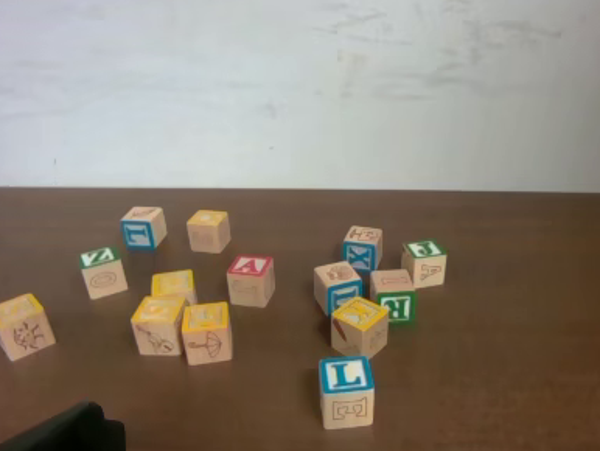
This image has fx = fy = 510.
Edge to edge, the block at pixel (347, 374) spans 0.031 meters.
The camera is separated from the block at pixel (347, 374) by 0.305 meters.
